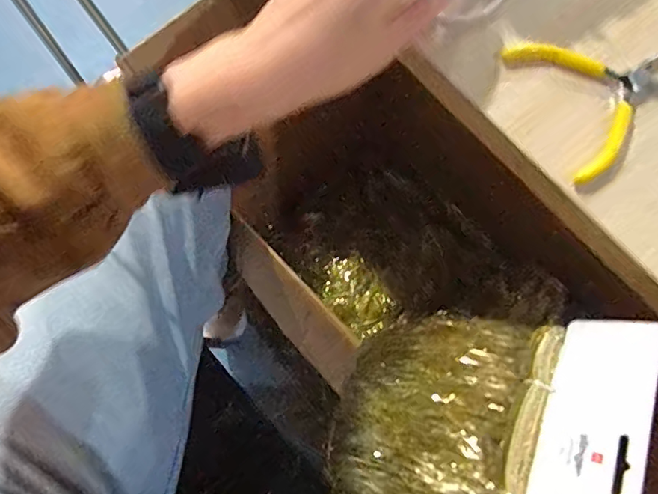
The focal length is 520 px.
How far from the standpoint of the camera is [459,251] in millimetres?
834

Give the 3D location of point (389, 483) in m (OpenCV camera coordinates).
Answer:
(0.041, 0.158, 0.347)

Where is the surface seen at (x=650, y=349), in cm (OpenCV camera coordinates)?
(18.1, 5.8, 29.4)

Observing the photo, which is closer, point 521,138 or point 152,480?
point 521,138

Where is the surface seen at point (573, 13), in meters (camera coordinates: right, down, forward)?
(0.169, -0.162, 0.362)

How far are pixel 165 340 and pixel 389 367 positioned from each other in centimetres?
20.7

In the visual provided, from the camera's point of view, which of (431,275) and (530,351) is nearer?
(530,351)

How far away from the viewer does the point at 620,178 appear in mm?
326

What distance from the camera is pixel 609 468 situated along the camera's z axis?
27.6cm

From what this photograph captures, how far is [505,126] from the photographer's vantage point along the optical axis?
0.336m

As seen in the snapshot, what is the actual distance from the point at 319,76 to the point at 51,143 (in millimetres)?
151

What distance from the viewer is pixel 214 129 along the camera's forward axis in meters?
0.295

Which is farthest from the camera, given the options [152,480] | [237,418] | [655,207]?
[237,418]

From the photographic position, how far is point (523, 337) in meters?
0.342

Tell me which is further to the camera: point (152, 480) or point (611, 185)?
point (152, 480)

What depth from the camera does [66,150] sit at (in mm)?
277

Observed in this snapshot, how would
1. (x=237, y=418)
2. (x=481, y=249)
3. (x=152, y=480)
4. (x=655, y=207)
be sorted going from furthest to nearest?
(x=237, y=418), (x=481, y=249), (x=152, y=480), (x=655, y=207)

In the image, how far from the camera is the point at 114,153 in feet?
0.928

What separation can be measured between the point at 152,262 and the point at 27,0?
1.621 meters

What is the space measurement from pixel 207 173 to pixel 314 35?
0.117 meters

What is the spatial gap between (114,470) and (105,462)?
11mm

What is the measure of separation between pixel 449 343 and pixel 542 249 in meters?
0.489

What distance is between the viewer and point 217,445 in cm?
95.7
